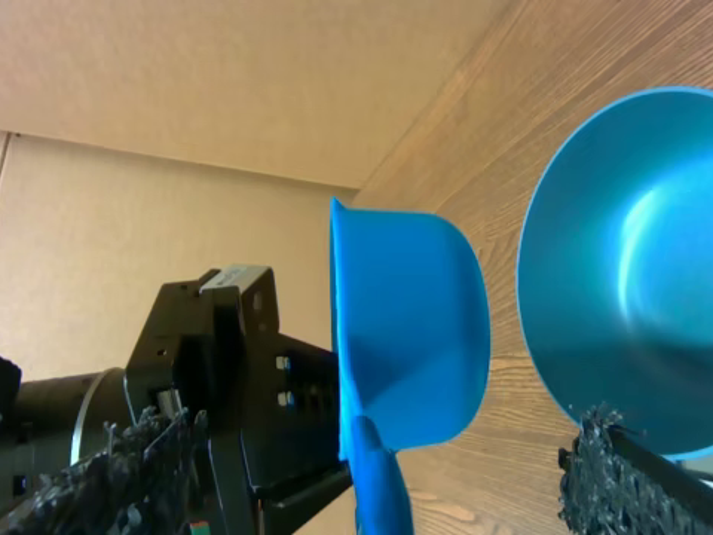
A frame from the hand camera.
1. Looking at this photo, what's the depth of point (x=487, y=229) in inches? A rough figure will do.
20 inches
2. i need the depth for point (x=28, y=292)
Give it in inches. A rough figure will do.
31 inches
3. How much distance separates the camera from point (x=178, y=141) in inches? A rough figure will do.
32 inches
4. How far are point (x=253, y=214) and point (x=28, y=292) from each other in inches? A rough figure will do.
15 inches
